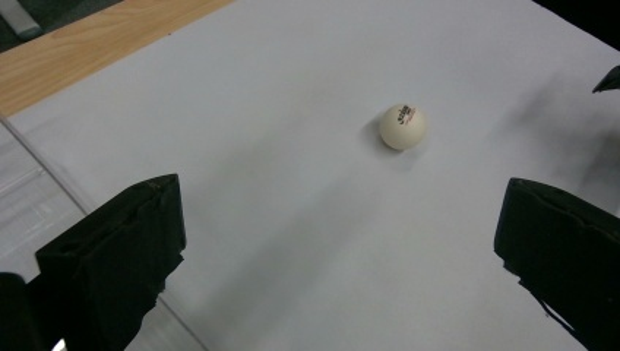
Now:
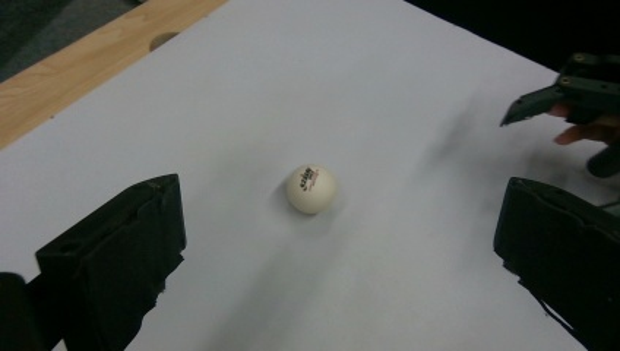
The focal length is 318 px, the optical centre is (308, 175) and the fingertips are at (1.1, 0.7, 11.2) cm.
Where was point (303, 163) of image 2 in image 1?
[399, 102]
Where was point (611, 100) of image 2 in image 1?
out of view
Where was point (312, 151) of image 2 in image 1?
[409, 94]
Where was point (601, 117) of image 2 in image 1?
out of view
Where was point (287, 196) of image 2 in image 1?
[379, 130]
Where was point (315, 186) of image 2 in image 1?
[412, 121]
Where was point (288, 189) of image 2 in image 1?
[382, 123]
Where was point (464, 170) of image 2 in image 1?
[539, 138]
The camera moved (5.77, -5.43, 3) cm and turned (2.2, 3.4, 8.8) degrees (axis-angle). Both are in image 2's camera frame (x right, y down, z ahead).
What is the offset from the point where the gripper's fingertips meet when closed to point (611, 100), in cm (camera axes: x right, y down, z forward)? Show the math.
Same point in image 1: out of view, so can't triangulate
Depth ≈ 22.1 cm
Right of the camera ≈ 21.3 cm
Down from the camera ≈ -5.3 cm
From the fingertips = (right, down, depth) - fingertips = (21.3, -5.3, 22.1) - (1.1, 0.7, 11.2) = (20.2, -6.0, 10.9) cm
Between the fingers? no
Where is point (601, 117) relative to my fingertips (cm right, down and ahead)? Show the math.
Same point in image 1: out of view, so can't triangulate
Depth ≈ 24.5 cm
Right of the camera ≈ 22.9 cm
Down from the camera ≈ -4.5 cm
From the fingertips = (right, down, depth) - fingertips = (22.9, -4.5, 24.5) - (1.1, 0.7, 11.2) = (21.8, -5.2, 13.3) cm
Between the fingers? no
